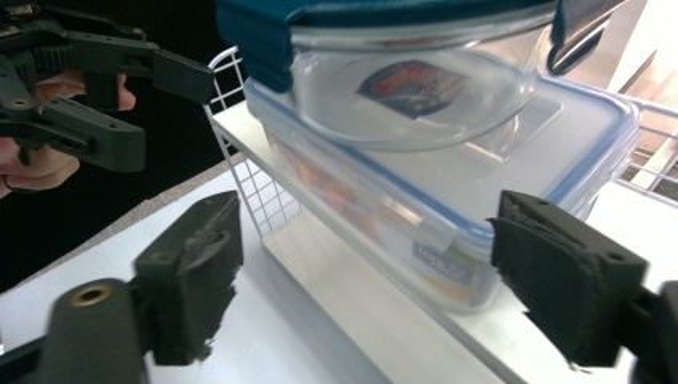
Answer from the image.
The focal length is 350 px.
[request] Quick one: the point at x=418, y=244 nearer the lens than the point at x=162, y=64?
[reply] yep
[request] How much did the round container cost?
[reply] I can't tell its price from the photo.
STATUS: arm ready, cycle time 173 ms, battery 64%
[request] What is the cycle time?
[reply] 173 ms
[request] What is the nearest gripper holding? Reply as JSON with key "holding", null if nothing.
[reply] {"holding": null}
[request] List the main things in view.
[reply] Round clear container, rectangular clear container, white rack, black grippers, part of a hand
